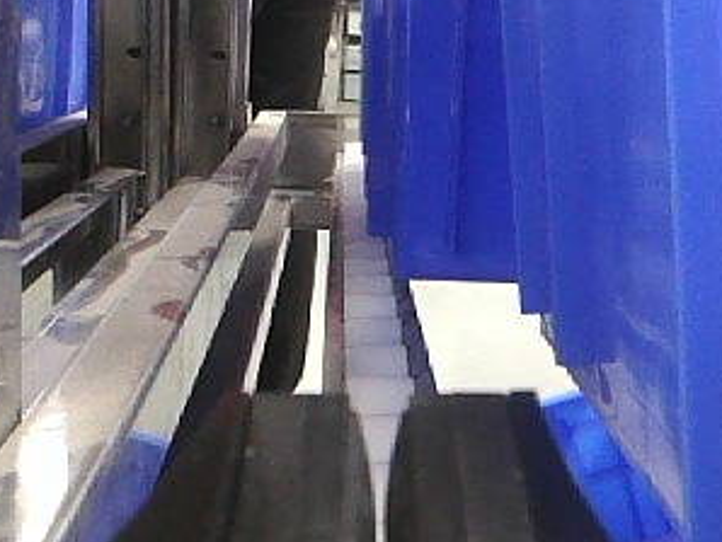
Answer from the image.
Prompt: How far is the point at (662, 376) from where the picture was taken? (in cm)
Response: 28.8 cm

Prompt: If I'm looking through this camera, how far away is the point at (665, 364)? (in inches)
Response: 11.2 in

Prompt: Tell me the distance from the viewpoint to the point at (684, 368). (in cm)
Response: 25.8 cm

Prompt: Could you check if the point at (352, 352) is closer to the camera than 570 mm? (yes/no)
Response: yes

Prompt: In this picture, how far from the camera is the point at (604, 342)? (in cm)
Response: 34.2 cm

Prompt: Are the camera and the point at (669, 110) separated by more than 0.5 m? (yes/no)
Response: no

